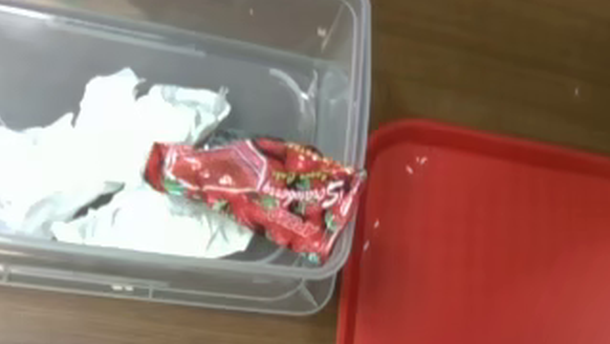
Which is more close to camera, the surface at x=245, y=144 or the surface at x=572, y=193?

The surface at x=245, y=144.

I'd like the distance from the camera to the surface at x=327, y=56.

45.2 centimetres.

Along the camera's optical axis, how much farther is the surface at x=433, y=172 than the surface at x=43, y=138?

6.6 centimetres.

